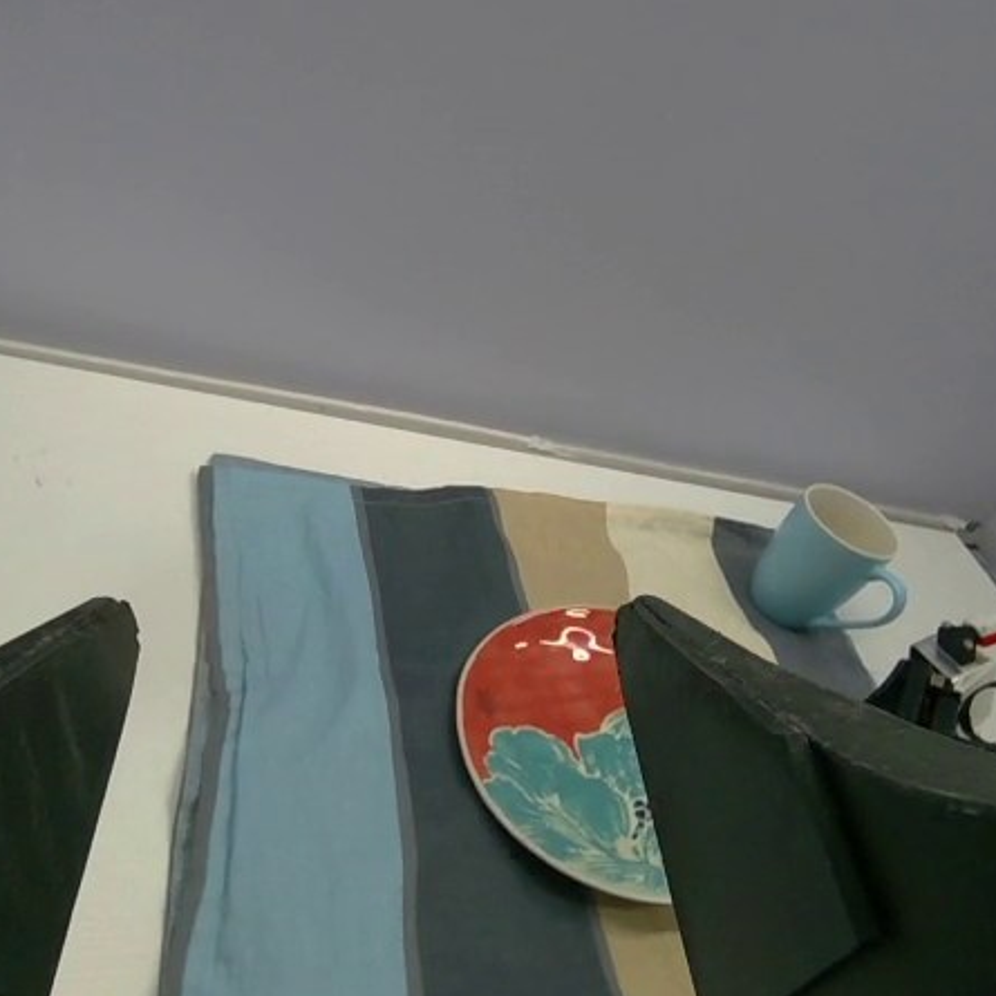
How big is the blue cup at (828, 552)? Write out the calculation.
Actual size ≈ 12.1 cm
Opposite edges: (828, 484), (828, 627)
Size in pixels = 627 − 484 = 143 px
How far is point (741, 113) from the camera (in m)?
0.641
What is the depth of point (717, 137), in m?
0.653
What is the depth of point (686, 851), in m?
0.117
